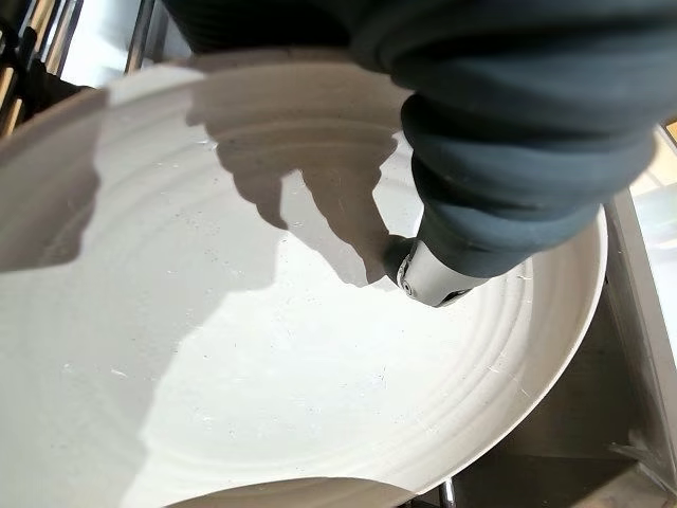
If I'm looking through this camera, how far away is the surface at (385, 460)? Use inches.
6.6
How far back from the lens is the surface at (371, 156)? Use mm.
110
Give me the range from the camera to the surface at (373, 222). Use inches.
4.7
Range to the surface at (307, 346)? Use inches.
5.5
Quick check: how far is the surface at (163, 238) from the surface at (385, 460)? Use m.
0.145
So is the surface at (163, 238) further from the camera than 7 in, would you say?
no
